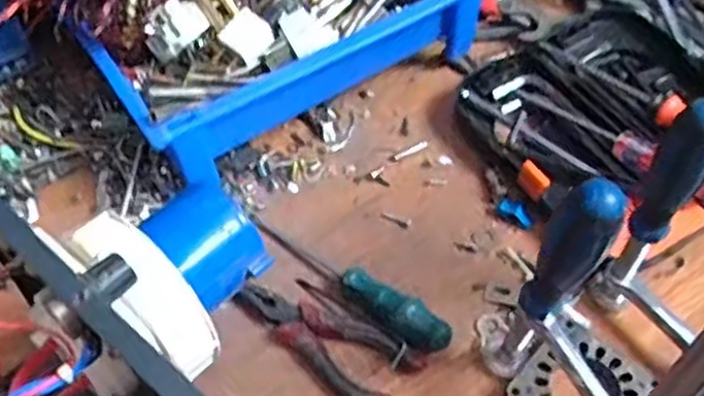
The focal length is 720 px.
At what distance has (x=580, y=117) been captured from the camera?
0.595 meters

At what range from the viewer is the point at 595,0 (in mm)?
693

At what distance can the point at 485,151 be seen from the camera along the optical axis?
1.931ft

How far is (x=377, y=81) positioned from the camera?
65.4 centimetres

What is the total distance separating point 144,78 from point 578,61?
0.361 metres

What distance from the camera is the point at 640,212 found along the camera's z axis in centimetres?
44.0

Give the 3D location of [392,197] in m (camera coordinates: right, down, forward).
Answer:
(0.032, 0.000, 0.577)

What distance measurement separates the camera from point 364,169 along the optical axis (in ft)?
1.948

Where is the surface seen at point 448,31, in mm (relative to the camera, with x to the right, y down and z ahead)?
(85, -146, 636)

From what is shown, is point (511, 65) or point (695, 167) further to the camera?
point (511, 65)

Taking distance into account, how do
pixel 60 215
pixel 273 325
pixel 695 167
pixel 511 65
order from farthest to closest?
pixel 511 65 > pixel 60 215 > pixel 273 325 > pixel 695 167

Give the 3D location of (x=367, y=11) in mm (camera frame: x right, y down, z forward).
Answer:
(13, -152, 590)

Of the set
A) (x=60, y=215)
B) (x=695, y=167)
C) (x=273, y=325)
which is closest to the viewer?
(x=695, y=167)

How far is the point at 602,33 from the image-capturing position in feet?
2.133

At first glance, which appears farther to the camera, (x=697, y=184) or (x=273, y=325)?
(x=273, y=325)

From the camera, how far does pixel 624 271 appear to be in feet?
1.615

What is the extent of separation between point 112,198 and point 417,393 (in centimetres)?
27.8

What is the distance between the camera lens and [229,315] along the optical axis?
507 millimetres

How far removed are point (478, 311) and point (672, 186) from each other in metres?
0.162

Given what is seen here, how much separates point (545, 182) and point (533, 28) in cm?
19.0

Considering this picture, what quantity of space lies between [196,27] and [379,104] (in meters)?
0.172

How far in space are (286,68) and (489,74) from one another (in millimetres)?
187

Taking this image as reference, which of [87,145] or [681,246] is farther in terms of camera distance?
[87,145]
